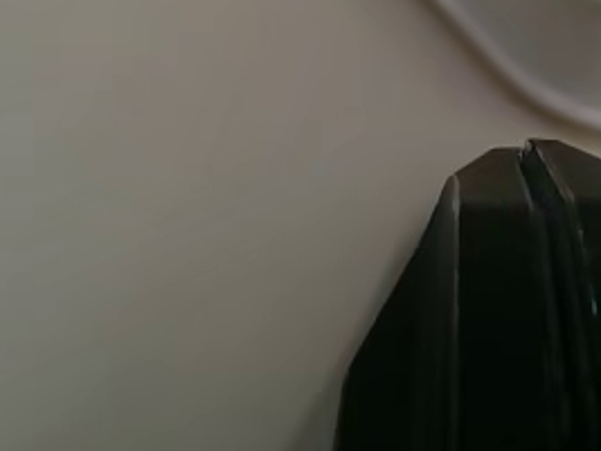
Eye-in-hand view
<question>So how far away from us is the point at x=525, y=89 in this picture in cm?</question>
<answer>Roughly 10.4 centimetres.</answer>
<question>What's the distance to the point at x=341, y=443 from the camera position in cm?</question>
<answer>Estimated at 6.3 centimetres.</answer>
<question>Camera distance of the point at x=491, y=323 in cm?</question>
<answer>It's 6.2 centimetres away.</answer>
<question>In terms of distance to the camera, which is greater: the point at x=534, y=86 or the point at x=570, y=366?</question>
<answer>My answer is the point at x=534, y=86.</answer>
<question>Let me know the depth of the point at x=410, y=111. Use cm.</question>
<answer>10.8 centimetres, roughly.</answer>
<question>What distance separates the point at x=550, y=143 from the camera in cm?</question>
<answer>I'd say 8.0 centimetres.</answer>
